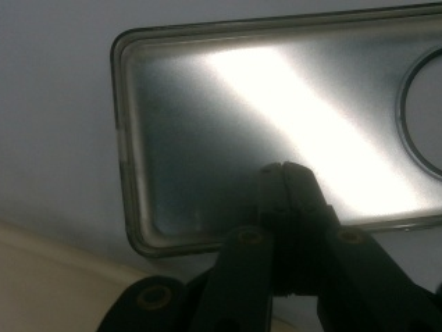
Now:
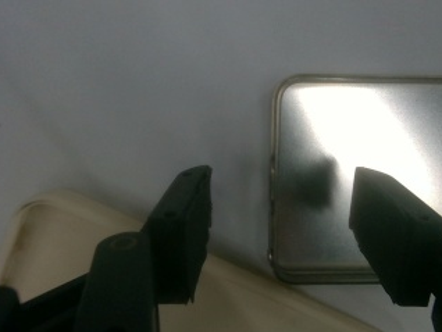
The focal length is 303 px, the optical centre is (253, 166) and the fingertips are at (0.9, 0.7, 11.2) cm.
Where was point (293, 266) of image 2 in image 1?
[161, 238]
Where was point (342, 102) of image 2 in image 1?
[196, 58]
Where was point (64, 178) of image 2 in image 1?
out of view
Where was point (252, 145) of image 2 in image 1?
[105, 117]
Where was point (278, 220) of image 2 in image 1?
[131, 183]
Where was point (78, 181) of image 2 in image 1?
out of view
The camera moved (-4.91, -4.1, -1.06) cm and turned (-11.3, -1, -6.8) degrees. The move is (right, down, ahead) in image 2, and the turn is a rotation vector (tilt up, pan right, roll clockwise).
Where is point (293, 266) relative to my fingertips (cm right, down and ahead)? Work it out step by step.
In image 1: (161, 238)
Lens distortion: small
Without the rotation = (161, 238) rotated by (11.3, 1, 6.8) degrees = (165, 166)
Shift in x = 165 - 293 = -128 px
Pixels from centre = 165 - 253 = -88 px
Depth = (focal length * move right - pixels from centre * move ahead) / shift = (303 * (-4.91) - (-88) * (-1.06)) / (-128) = (-1487.73 - 93.28) / (-128) = -1581.01 / (-128) = 12.4 cm
Right of the camera = (x - centre x) * depth / focal length = (293 - 253) * 12.4 / 303 = 1.6 cm
Down from the camera = (y - centre y) * depth / focal length = (266 - 166) * 12.4 / 303 = 4.1 cm
From the fingertips = (right, down, depth) - fingertips = (1.6, 4.1, 12.4) - (0.9, 0.7, 11.2) = (0.7, 3.4, 1.2) cm
If I closed now, would that point be between the fingertips? no
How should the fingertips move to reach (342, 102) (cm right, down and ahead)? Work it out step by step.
In image 1: (196, 58)
Lens distortion: small
Without the rotation = (196, 58) rotated by (11.3, 1, 6.8) degrees = (214, -21)
Shift in x = 214 - 342 = -128 px
Pixels from centre = 214 - 253 = -39 px
Depth = (focal length * move right - pixels from centre * move ahead) / shift = (303 * (-4.91) - (-39) * (-1.06)) / (-128) = (-1487.73 - 41.34) / (-128) = -1529.07 / (-128) = 11.9 cm
Right of the camera = (x - centre x) * depth / focal length = (342 - 253) * 11.9 / 303 = 3.5 cm
Down from the camera = (y - centre y) * depth / focal length = (102 - 166) * 11.9 / 303 = -2.5 cm
From the fingertips = (right, down, depth) - fingertips = (3.5, -2.5, 11.9) - (0.9, 0.7, 11.2) = (2.6, -3.2, 0.7) cm
If I closed now, would that point be between the fingertips? no
